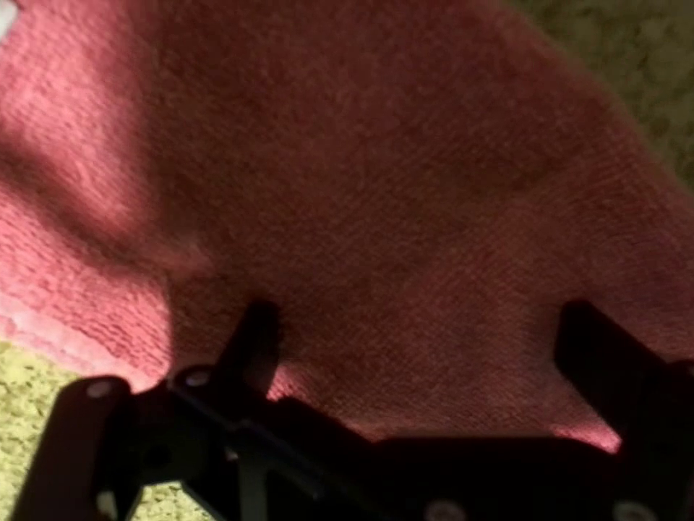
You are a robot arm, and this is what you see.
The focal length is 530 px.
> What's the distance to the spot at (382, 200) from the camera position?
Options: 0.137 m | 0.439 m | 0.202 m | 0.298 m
0.137 m
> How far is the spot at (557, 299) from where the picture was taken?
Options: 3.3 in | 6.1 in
6.1 in
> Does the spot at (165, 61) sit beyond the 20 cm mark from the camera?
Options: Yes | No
No
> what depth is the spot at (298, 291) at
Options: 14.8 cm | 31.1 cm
14.8 cm
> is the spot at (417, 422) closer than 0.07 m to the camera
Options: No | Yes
No
